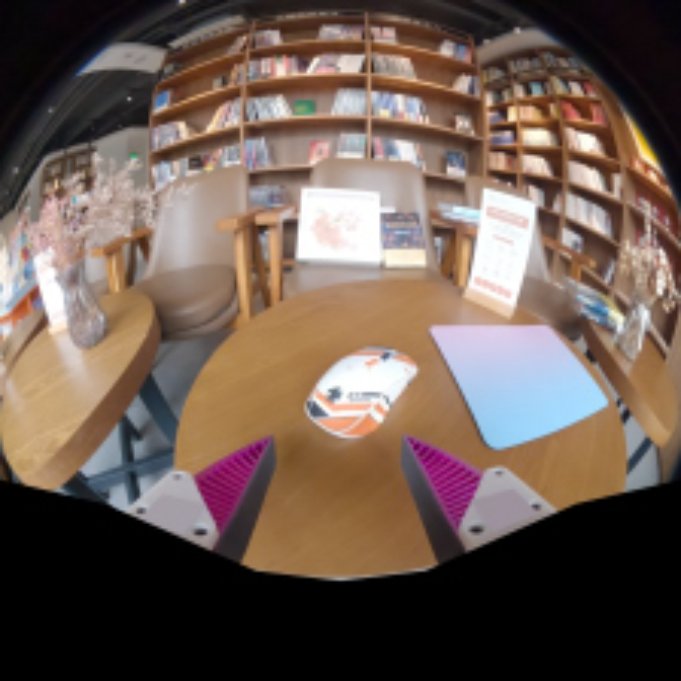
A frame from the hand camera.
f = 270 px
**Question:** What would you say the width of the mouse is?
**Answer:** About 63 millimetres, judging by the image.

